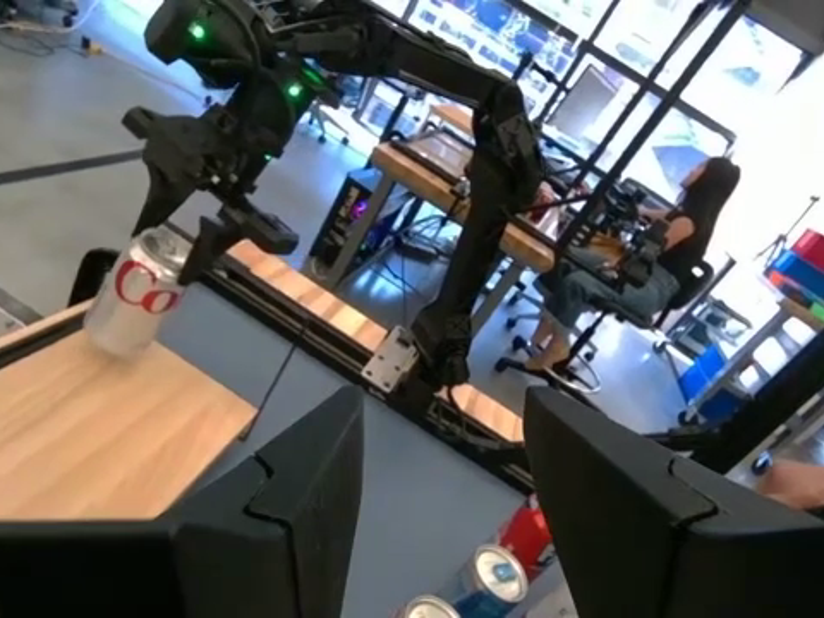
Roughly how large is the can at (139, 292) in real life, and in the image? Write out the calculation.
Physical size ≈ 13.4 cm
Opposite edges: (104, 348), (176, 235)
Size in pixels = √((176 - 104)² + (348 - 235)²) = 134 px
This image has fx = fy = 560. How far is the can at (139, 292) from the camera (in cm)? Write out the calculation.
Depth = focal length × physical size / size in pixels = 560 × 13.4 / 134 = 56.0 cm
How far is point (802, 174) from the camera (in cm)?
376.1
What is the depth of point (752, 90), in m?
3.865
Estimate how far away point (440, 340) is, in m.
0.747
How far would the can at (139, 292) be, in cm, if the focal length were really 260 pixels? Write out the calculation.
Depth = focal length × physical size / size in pixels = 260 × 13.4 / 134 = 26.0 cm
